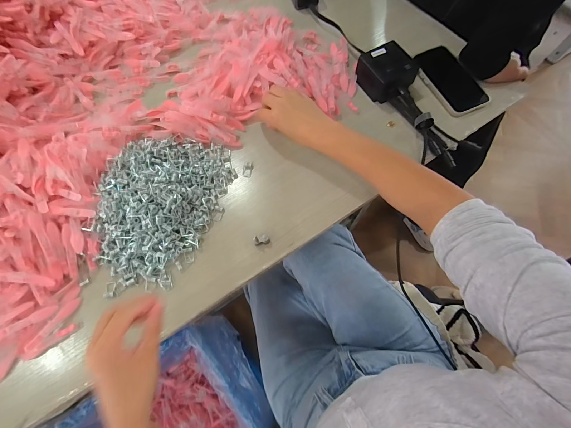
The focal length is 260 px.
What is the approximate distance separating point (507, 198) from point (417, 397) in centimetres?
133.2

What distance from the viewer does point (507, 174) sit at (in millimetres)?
1203

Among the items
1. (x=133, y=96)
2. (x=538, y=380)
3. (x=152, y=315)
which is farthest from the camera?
(x=133, y=96)

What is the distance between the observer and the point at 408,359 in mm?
413

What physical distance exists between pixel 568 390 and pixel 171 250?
41.4 centimetres

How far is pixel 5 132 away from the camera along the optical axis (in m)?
0.418

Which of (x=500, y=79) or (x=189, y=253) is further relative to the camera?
(x=500, y=79)

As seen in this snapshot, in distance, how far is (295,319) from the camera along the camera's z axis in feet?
1.952

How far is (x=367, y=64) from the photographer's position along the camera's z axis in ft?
1.454

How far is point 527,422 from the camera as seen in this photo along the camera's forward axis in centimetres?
16.4

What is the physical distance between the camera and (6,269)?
14.55 inches

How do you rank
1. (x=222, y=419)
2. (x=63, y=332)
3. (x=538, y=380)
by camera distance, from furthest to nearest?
(x=222, y=419) → (x=63, y=332) → (x=538, y=380)

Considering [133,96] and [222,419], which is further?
[222,419]

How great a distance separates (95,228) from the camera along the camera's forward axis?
39.2 cm

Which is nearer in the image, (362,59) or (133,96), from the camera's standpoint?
(362,59)

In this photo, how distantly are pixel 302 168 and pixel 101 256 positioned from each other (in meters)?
0.336

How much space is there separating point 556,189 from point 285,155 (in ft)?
4.605

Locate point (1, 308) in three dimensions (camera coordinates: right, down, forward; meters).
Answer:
(-0.391, 0.130, 0.361)

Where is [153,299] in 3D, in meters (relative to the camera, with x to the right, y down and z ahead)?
(-0.150, 0.097, 0.297)

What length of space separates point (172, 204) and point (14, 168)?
0.246 metres

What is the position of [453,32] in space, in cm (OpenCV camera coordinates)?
(31.6, -34.1, 49.2)

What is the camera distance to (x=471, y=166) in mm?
718

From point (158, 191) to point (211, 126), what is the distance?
0.146 metres
